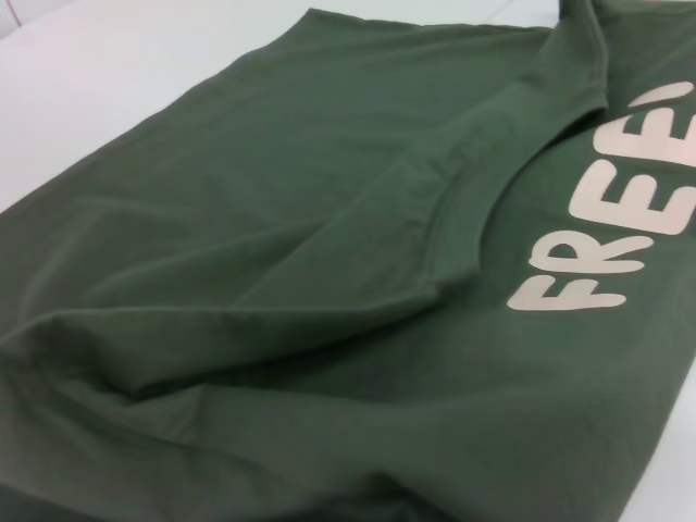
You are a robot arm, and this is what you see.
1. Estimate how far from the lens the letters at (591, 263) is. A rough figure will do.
311 mm from the camera.
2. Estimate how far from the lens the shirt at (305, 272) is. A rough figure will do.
349 mm from the camera.
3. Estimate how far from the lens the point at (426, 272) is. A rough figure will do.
329 mm from the camera.
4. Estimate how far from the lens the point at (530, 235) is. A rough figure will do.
335 mm from the camera.
